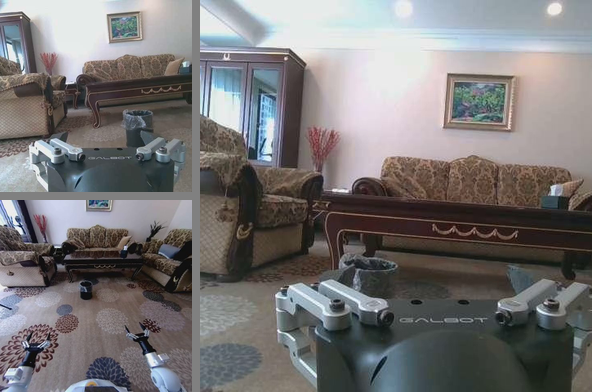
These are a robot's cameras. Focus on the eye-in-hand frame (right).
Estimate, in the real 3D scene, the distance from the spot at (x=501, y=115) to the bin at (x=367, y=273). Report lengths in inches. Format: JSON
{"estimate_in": 121.4}

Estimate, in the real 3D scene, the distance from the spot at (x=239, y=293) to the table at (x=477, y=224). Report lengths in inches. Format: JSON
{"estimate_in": 48.1}

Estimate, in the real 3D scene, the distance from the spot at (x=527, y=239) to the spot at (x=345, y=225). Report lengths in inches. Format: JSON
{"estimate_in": 38.6}

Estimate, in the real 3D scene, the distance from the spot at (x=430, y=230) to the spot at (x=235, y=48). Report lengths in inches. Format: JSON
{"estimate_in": 133.1}

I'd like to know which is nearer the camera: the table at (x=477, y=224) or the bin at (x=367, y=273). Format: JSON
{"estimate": "bin"}

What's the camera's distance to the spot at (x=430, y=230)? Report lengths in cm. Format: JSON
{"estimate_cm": 171.7}

